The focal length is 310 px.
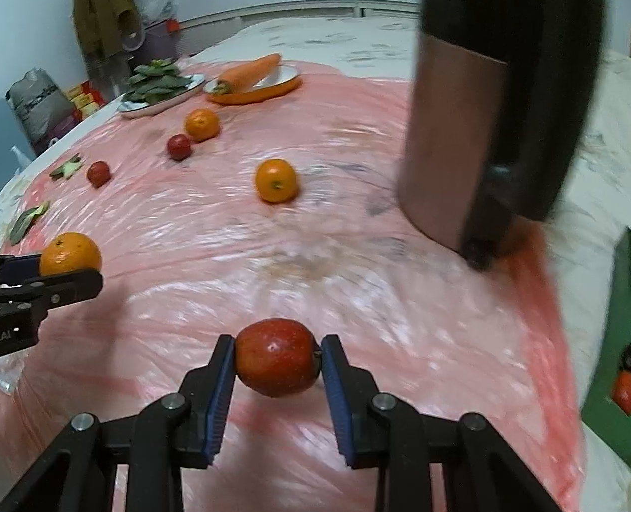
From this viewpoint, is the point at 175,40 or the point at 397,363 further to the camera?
the point at 175,40

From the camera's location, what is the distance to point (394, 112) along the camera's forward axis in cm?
36.7

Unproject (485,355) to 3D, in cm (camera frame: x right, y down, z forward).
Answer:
(10.5, 5.9, 16.1)

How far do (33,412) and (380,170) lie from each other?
366 millimetres

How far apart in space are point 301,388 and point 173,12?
2.464 metres

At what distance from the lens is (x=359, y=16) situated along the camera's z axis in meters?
1.443

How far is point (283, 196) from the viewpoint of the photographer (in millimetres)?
257

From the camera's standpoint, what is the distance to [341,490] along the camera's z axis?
0.111m

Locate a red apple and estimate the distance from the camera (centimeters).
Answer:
(277,356), 10.0 centimeters

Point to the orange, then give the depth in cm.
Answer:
(70,254), 13.9 cm

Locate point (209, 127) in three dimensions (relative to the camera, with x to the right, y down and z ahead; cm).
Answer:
(-13.0, -16.4, 35.1)

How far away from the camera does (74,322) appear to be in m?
0.178

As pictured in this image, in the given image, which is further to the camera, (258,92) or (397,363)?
(258,92)

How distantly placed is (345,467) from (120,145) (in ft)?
1.563

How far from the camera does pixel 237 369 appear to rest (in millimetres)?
103

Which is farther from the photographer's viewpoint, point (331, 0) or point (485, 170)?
point (331, 0)

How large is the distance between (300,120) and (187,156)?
0.147 meters

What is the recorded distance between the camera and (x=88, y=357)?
0.157 meters

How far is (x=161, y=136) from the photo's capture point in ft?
1.225
